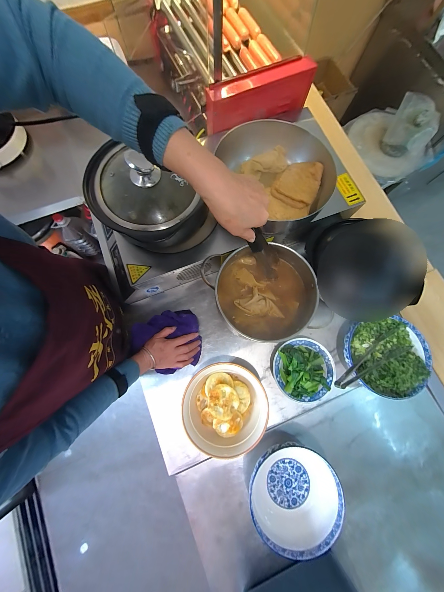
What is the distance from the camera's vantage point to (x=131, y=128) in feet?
0.767

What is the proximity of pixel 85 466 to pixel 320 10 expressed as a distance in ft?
8.801

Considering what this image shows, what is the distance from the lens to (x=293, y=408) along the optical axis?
1.810ft

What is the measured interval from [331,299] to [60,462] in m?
1.693

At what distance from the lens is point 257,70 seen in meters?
0.536

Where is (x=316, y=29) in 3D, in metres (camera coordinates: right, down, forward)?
(0.473, -1.329, 0.984)

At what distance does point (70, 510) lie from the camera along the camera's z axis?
1.116 metres

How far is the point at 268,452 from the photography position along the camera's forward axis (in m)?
0.490

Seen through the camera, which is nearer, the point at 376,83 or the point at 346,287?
the point at 346,287

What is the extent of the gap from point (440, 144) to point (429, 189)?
39.87 inches

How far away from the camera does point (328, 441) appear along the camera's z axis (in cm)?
54.7

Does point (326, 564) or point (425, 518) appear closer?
point (326, 564)

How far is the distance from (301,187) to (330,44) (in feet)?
4.085

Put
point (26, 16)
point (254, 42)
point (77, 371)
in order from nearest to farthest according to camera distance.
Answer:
point (26, 16) < point (77, 371) < point (254, 42)

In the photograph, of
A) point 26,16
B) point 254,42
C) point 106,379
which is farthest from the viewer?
point 254,42

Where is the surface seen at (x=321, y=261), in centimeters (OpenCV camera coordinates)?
(30.6, -10.7, 60.6)

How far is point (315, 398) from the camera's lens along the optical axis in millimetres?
526

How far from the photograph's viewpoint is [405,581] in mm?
506

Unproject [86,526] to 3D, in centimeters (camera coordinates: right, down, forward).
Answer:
(-78.0, 132.1, 113.2)

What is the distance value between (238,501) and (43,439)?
49.7cm

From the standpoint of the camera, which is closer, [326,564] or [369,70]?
[326,564]

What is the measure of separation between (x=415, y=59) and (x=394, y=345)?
4.624 ft

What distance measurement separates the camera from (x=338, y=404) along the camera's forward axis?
1.849 ft
